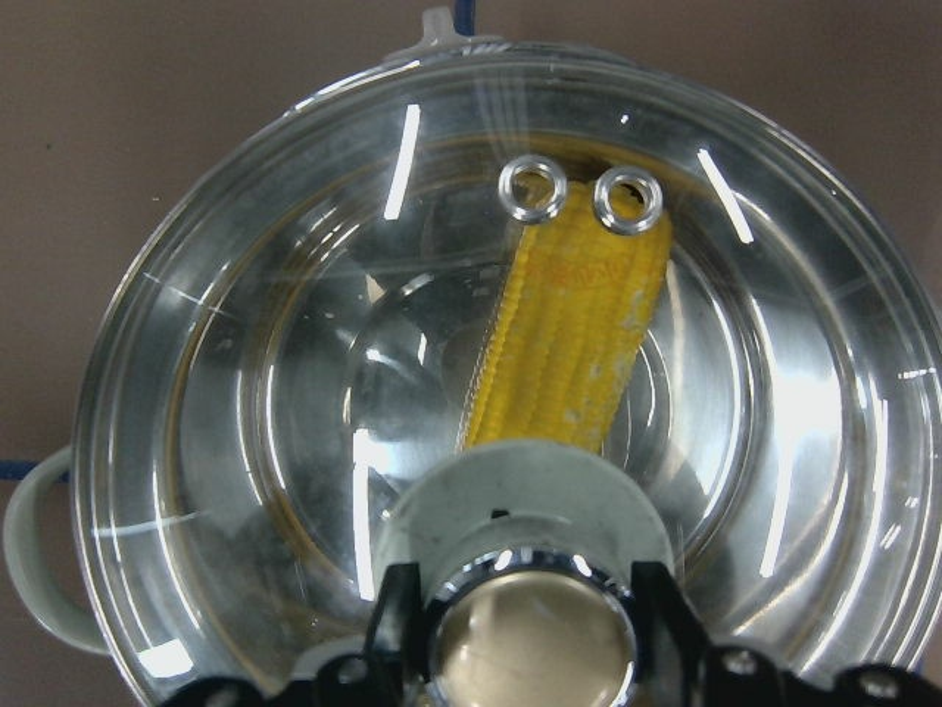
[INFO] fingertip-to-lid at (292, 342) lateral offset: 3.0 in to the left
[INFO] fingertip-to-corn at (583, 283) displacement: 0.9 in to the right; 2.9 in up; 2.6 in forward
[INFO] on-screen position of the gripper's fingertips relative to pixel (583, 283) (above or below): Below
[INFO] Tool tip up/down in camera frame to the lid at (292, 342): Up
